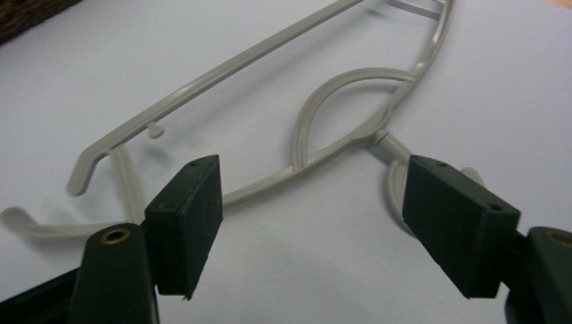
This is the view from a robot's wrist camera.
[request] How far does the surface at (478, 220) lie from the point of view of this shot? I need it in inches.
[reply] It's about 2.7 in away.
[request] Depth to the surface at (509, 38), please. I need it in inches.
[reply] The surface at (509, 38) sits about 10.1 in away.
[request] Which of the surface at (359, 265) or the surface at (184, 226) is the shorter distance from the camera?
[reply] The surface at (184, 226), by the look of it.
